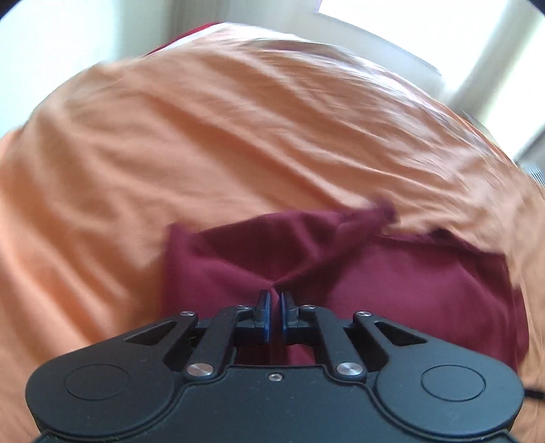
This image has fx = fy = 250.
1. Camera-to-spot at column 139, row 66 range (metres)? Answer in JSON.
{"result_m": 0.280}
2. Camera-to-spot at column 348, row 327 range (metres)? Answer in JSON.
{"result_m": 0.090}
3. Camera-to-spot at column 111, row 226 range (metres)? Answer in JSON.
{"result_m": 0.167}
4. Camera-to-spot at column 335, row 367 range (metres)? Answer in JSON.
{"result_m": 0.061}
5. Camera-to-spot at column 301, row 248 range (metres)? Answer in JSON.
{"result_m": 0.213}
